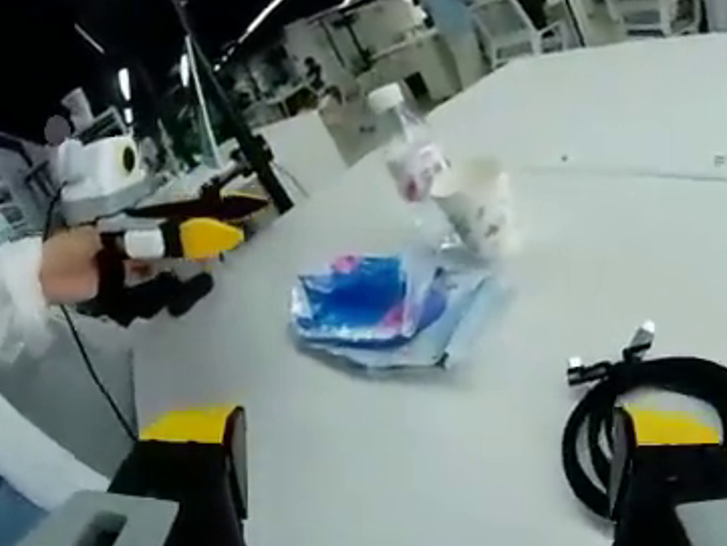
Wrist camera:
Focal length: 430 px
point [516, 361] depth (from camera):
28.0cm
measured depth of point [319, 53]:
491.1cm
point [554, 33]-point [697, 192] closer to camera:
point [697, 192]
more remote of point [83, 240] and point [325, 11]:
point [325, 11]
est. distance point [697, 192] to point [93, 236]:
53.9cm
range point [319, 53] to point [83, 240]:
537.3cm
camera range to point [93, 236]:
31.6cm
